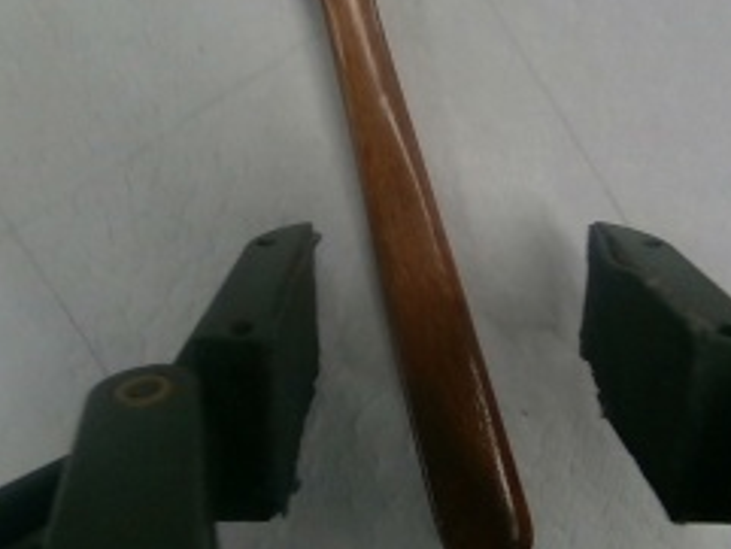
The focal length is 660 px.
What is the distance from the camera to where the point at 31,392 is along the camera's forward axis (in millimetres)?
123

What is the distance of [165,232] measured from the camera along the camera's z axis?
11.9cm

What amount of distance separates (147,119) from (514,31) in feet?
0.217

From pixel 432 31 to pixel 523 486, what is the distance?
8.4cm

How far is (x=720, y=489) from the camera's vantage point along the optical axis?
0.071m

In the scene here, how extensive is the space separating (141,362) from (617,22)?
0.341 ft

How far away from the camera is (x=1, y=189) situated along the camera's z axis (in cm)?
11.9

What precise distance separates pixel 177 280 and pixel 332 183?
0.107ft

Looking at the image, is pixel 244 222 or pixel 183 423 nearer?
pixel 183 423

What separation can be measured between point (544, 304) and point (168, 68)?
0.079 m

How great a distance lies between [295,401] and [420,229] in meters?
0.042

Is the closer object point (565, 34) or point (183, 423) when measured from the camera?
point (183, 423)

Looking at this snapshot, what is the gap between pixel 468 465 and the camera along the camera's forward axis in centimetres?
11.5

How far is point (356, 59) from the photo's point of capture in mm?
108

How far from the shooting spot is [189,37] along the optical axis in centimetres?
11.4

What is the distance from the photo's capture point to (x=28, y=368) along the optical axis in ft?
0.402

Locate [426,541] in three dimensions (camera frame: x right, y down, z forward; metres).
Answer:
(0.011, 0.049, 0.124)

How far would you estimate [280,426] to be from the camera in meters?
0.074

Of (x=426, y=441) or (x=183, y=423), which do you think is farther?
(x=426, y=441)

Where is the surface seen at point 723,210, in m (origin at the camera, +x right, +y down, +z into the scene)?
(0.064, -0.011, 0.115)

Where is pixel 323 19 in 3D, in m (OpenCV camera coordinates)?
(-0.007, -0.044, 0.113)
